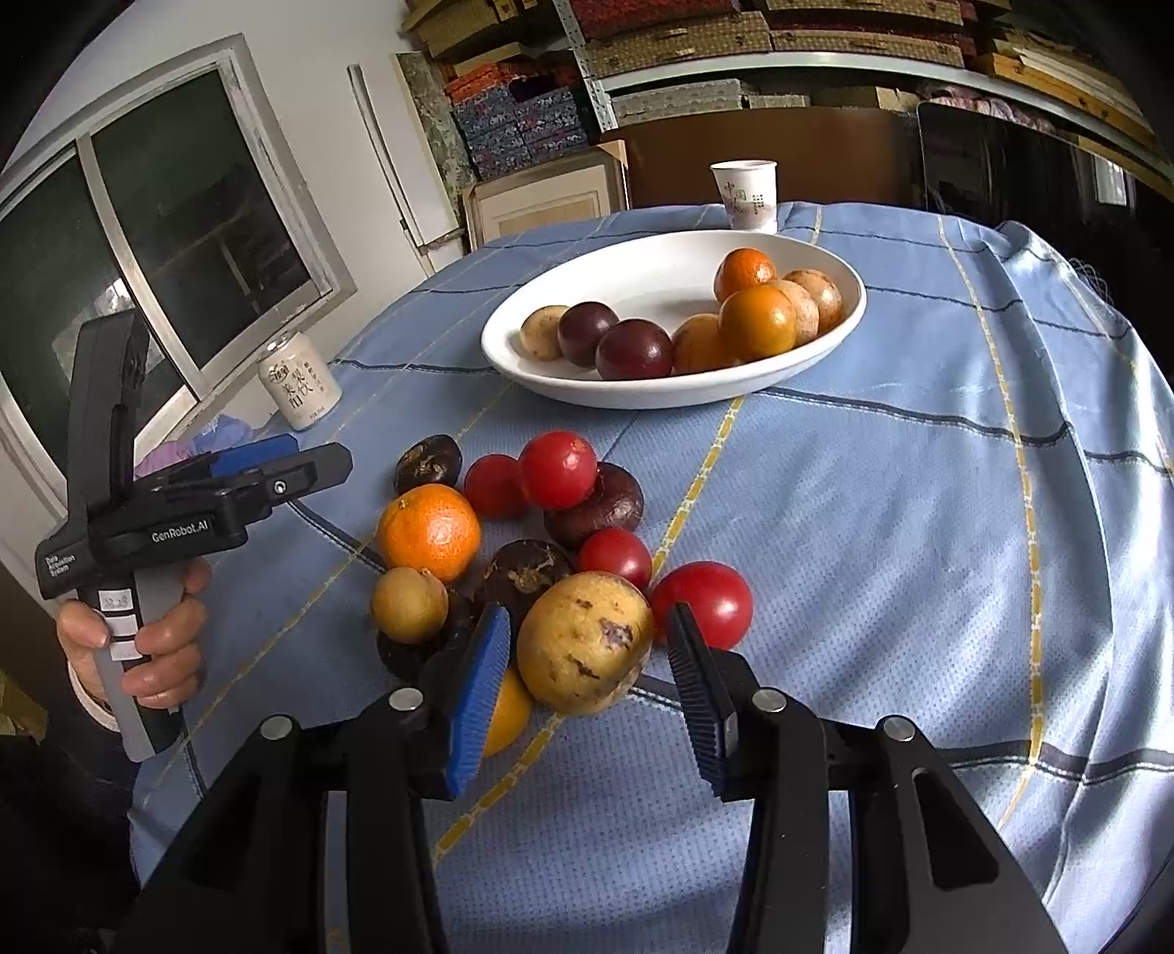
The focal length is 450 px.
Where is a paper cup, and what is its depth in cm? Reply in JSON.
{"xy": [745, 191], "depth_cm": 37.2}
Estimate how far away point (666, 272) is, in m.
0.350
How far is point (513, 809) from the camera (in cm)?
11.9
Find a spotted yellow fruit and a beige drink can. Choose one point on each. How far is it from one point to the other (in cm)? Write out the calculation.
Spotted yellow fruit: at (582, 643), depth ~ 11.5 cm
Beige drink can: at (299, 388), depth ~ 35.5 cm
Gap across the image ~ 31.0 cm
Depth gap = 35.5 - 11.5 = 24.0 cm
Straight-line distance = sqrt(gap across the image**2 + depth gap**2) = sqrt(31.0**2 + 24.0**2) = 39.2 cm
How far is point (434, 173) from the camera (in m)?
1.285
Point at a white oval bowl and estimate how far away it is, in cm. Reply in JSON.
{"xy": [646, 275], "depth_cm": 35.5}
